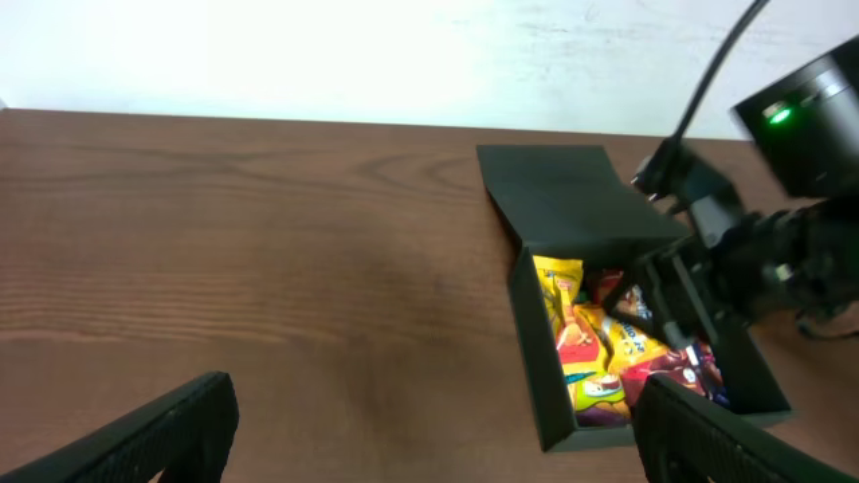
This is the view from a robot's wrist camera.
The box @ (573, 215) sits 44.8 cm from the gripper's fingertips.
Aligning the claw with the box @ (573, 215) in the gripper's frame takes 16.4 cm to the right and 12.2 cm down.
